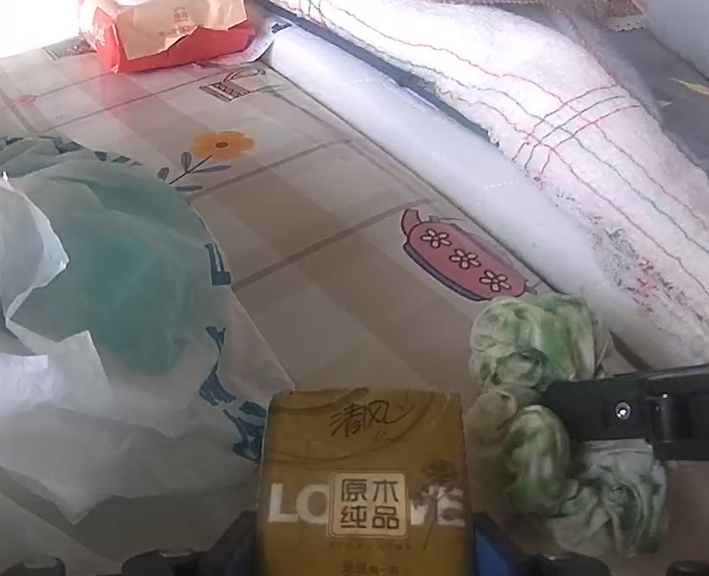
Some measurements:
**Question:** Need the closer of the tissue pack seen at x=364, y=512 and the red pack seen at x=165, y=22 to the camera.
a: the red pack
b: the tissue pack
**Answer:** b

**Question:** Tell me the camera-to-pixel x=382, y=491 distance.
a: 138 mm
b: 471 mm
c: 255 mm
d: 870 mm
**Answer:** a

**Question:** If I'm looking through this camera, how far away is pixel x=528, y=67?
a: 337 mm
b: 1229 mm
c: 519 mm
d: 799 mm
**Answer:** a

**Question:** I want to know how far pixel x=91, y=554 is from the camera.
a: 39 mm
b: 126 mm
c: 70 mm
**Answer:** b

